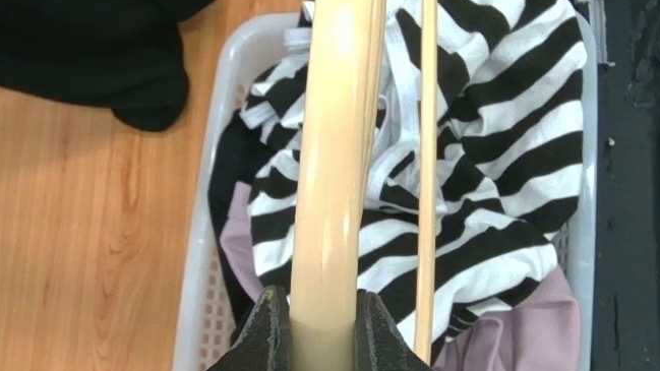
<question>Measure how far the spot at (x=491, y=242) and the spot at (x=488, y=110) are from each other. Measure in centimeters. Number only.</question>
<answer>12.0</answer>
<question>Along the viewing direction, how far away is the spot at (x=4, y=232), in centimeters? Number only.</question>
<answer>65.3</answer>
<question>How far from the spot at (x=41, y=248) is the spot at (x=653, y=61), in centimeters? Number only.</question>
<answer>56.4</answer>
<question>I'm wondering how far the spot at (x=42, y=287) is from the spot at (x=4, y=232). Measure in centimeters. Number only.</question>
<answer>7.6</answer>
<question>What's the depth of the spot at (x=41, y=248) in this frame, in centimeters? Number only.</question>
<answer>63.5</answer>
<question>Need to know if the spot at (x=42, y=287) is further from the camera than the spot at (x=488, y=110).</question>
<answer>Yes.</answer>
